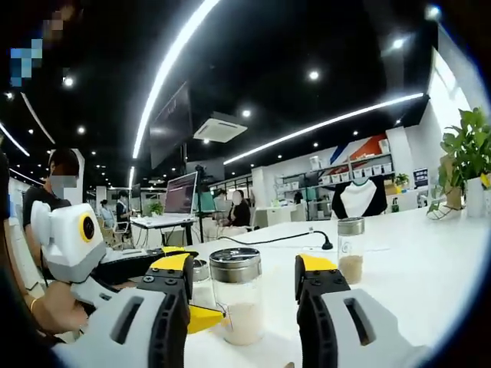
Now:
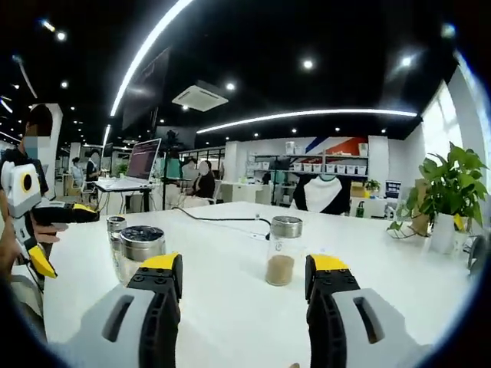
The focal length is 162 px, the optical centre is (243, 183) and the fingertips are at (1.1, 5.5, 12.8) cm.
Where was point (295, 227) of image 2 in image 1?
[360, 223]
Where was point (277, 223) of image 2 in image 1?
[342, 224]
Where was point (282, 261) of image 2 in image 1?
[352, 260]
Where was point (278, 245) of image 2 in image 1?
[344, 247]
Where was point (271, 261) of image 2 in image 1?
[341, 263]
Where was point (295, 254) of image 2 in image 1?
[363, 249]
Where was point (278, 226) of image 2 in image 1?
[343, 226]
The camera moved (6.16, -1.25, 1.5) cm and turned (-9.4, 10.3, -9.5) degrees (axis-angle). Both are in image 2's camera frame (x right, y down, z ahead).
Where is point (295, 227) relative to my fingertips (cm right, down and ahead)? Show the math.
Same point in image 1: (360, 223)
Lens distortion: too large to triangulate
Depth by eye ≈ 24.8 cm
Right of the camera ≈ 8.4 cm
Down from the camera ≈ 7.2 cm
Offset = (right, down, depth) - fingertips = (8.4, 7.2, 24.8) - (1.1, 5.5, 12.8) = (7.3, 1.7, 12.0) cm
If I closed now, would that point be between the fingertips? no
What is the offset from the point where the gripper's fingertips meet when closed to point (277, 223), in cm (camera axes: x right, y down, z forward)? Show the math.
Same point in image 1: (342, 224)
Lens distortion: too large to triangulate
Depth by eye ≈ 25.8 cm
Right of the camera ≈ 5.5 cm
Down from the camera ≈ 6.6 cm
Offset = (right, down, depth) - fingertips = (5.5, 6.6, 25.8) - (1.1, 5.5, 12.8) = (4.4, 1.1, 13.0) cm
If I closed now, would that point be between the fingertips? no
